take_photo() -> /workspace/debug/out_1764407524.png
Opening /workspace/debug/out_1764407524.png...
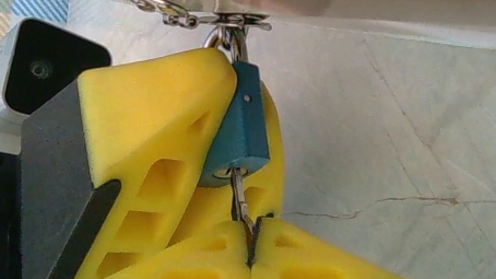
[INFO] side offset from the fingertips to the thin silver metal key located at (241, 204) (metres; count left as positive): +0.002
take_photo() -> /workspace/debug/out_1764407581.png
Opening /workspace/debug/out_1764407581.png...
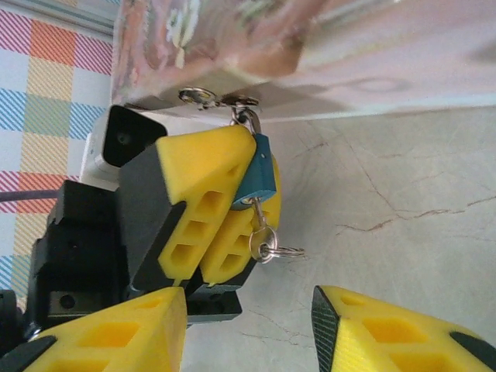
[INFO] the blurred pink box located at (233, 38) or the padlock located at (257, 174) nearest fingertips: padlock
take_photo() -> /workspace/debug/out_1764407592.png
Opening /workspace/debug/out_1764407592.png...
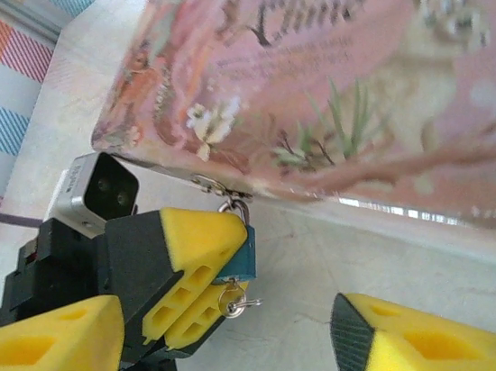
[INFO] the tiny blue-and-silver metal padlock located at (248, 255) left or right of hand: right
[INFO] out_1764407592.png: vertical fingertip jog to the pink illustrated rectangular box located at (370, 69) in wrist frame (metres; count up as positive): +0.054
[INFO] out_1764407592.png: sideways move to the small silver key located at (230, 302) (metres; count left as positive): -0.003
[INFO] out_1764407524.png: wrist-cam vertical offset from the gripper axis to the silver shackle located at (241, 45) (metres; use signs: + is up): +0.032
